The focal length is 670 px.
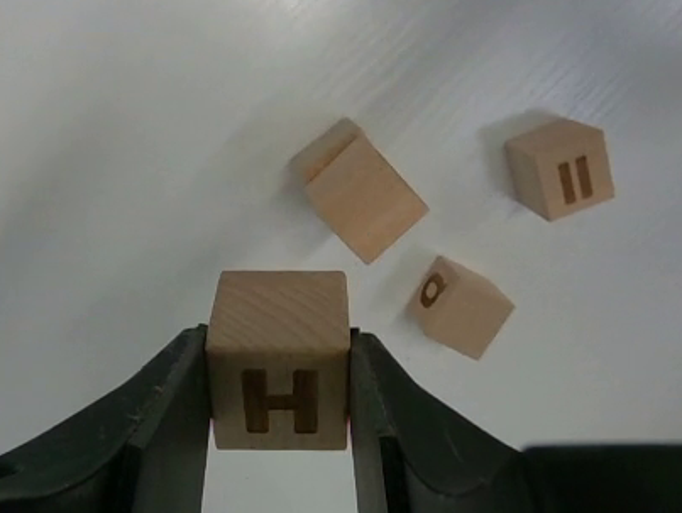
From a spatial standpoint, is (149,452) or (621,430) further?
(621,430)

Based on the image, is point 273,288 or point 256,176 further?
point 256,176

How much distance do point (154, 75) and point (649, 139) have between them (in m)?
0.215

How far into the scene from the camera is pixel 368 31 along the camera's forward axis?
26.4 centimetres

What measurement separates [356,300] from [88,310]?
0.390 ft

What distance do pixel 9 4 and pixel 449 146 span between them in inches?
7.14

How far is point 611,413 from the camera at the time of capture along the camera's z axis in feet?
1.147

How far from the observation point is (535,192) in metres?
0.278

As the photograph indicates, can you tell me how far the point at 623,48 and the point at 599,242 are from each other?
0.087m

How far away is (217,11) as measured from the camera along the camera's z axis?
0.252 meters

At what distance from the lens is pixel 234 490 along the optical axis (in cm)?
32.9

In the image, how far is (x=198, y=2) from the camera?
0.821 ft

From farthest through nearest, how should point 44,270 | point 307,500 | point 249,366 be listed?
1. point 307,500
2. point 44,270
3. point 249,366

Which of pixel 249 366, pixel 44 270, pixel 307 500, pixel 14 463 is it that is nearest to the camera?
pixel 14 463

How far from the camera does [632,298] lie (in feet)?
1.075

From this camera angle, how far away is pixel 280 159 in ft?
0.905

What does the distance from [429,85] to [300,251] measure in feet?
0.290

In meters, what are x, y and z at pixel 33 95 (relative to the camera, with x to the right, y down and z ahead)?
(-0.120, -0.062, 0.251)

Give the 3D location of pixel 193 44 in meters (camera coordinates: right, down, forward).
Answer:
(-0.057, -0.082, 0.255)

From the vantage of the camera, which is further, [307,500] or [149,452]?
[307,500]

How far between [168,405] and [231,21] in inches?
7.62

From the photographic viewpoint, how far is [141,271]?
0.282 metres

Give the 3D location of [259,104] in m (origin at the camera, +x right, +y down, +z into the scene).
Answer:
(-0.033, -0.061, 0.267)
